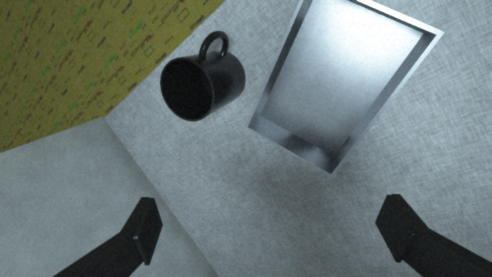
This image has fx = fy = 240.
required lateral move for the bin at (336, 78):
right
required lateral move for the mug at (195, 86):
left
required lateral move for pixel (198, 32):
left
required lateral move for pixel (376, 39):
right
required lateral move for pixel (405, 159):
right
